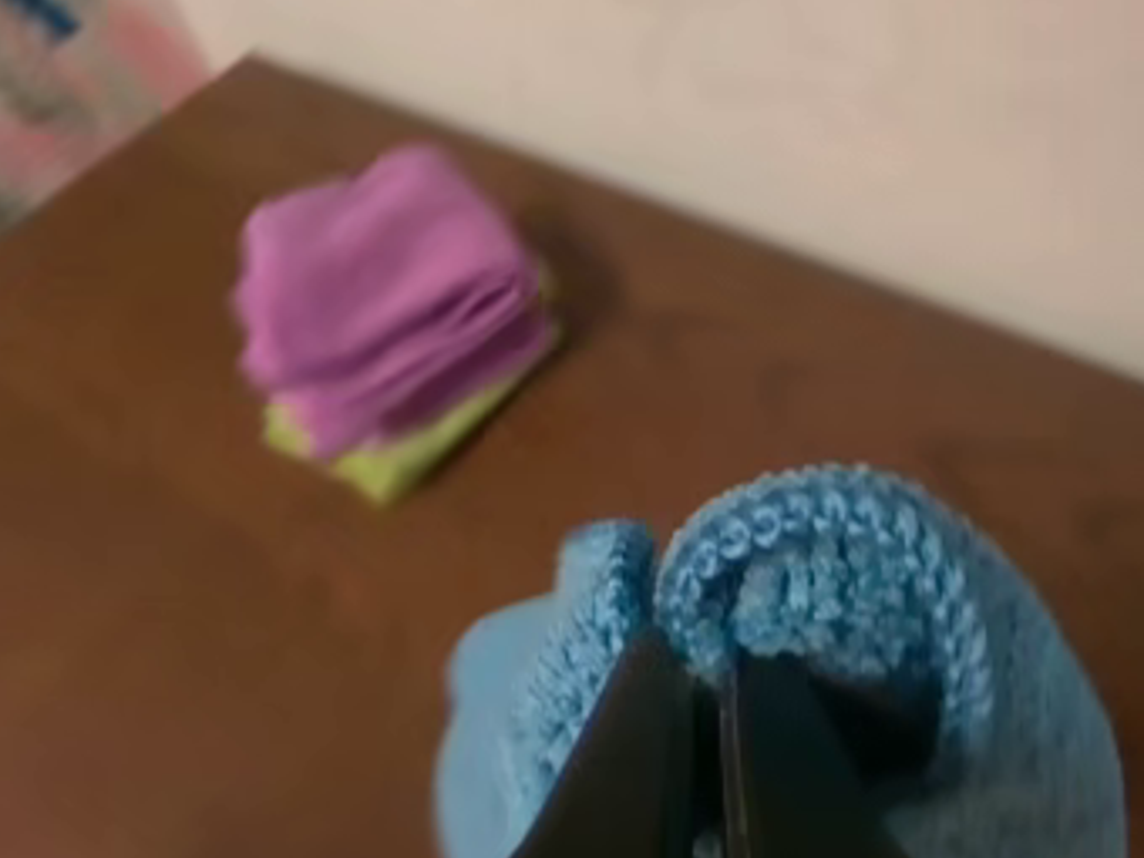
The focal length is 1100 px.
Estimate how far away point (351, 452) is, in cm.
63.7
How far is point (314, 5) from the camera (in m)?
0.953
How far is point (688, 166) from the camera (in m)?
0.793
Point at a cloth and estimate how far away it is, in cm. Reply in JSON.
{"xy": [388, 297], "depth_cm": 61.9}
